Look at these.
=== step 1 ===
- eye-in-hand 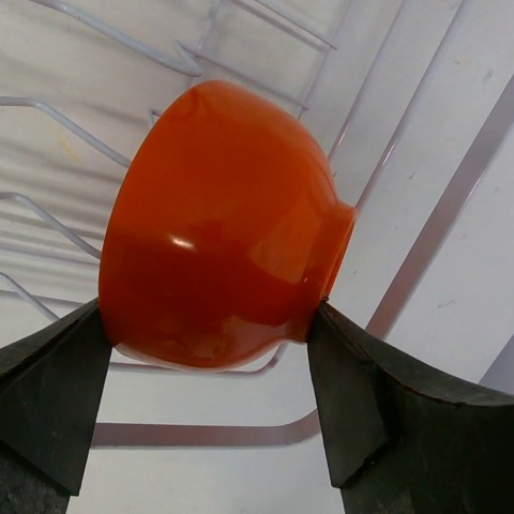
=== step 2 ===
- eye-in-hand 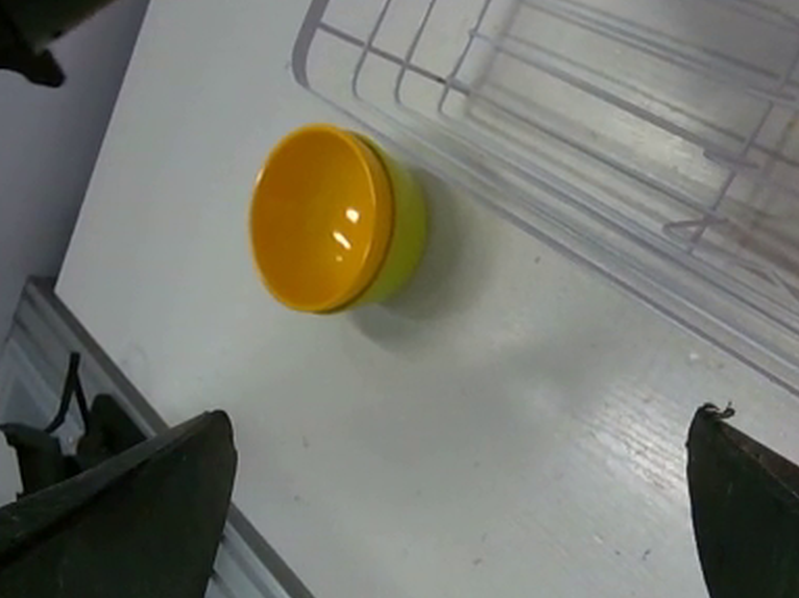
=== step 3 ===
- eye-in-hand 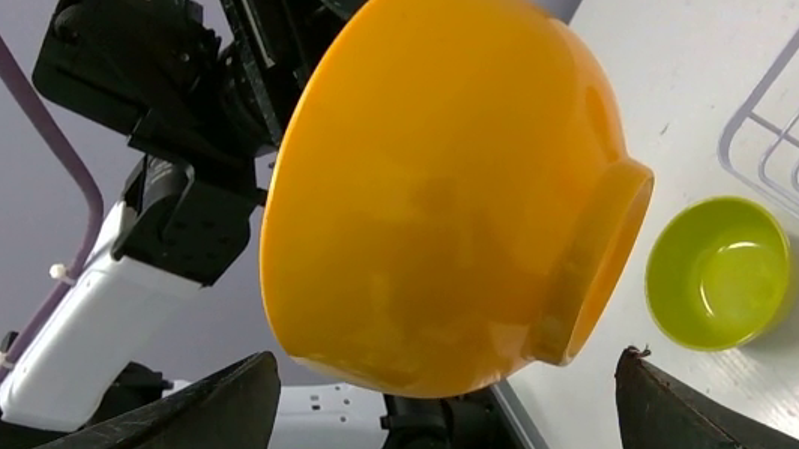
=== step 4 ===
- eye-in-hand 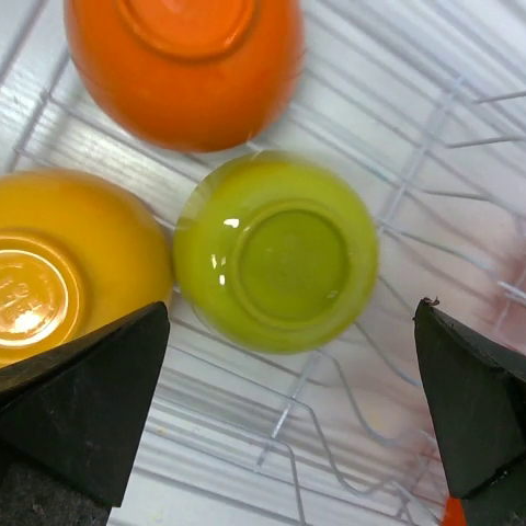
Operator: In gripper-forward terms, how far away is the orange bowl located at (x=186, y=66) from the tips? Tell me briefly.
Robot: The orange bowl located at (x=186, y=66): 92 mm.
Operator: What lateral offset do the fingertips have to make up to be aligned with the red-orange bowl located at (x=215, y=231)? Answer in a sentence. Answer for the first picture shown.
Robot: It's 3 mm right.
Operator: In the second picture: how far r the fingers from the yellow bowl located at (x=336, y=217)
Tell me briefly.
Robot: Around 392 mm, I'd say.
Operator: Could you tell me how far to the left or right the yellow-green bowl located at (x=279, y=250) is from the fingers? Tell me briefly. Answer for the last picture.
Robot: Maybe 6 mm left.
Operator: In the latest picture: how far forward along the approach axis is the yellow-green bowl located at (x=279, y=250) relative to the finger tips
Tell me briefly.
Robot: 46 mm in the pointing direction.
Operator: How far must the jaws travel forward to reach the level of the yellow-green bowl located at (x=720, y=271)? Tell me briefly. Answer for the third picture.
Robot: 232 mm or so.
